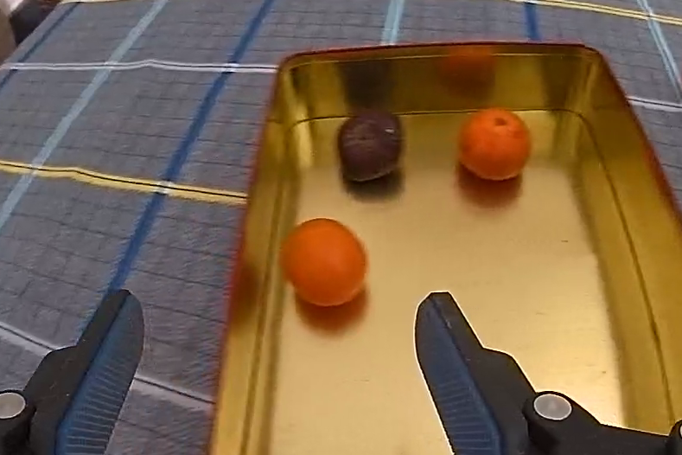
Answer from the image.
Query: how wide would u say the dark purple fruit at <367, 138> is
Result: 33 millimetres
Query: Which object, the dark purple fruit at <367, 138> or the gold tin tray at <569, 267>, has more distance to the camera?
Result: the dark purple fruit
